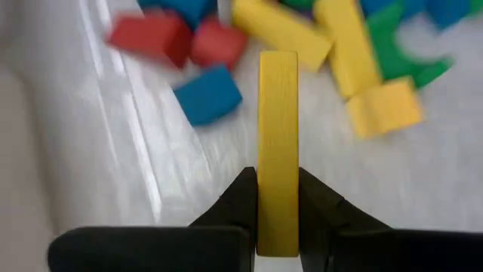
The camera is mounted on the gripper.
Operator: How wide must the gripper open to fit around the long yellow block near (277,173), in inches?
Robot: Approximately 0.5 inches
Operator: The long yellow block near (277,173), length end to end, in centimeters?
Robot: Approximately 7.2 centimeters
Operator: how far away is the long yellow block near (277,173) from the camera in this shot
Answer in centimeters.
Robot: Approximately 8.4 centimeters
